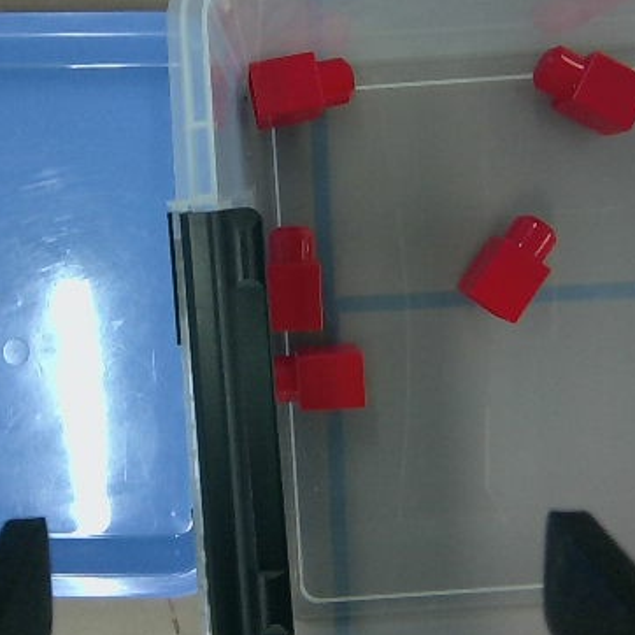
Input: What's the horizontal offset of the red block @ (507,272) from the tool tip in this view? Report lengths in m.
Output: 0.138 metres right.
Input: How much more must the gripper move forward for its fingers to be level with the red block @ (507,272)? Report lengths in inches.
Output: 11.4 inches.
